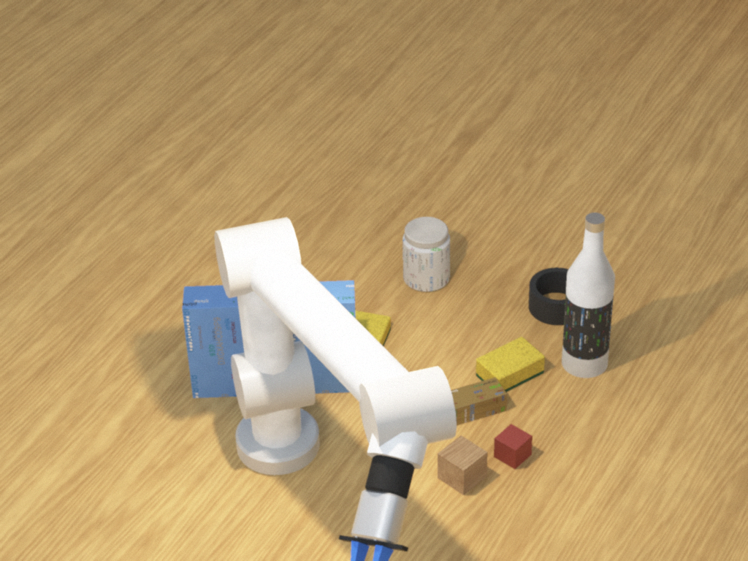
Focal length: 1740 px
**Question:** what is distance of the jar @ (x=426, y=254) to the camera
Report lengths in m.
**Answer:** 2.98

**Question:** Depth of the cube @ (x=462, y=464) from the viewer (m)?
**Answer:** 2.63

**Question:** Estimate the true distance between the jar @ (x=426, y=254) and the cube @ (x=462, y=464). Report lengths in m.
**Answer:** 0.47

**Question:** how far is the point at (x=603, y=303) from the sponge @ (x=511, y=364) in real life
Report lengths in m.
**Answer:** 0.19

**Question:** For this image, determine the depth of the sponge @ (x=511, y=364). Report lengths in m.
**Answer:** 2.83

